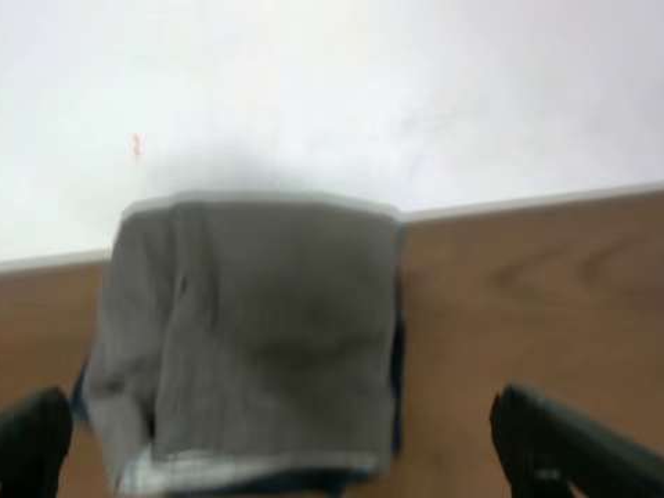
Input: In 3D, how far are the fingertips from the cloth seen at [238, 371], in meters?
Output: Approximately 0.299 meters
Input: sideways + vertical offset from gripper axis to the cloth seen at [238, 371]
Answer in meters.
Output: 0.038 meters to the left, then 0.190 meters down
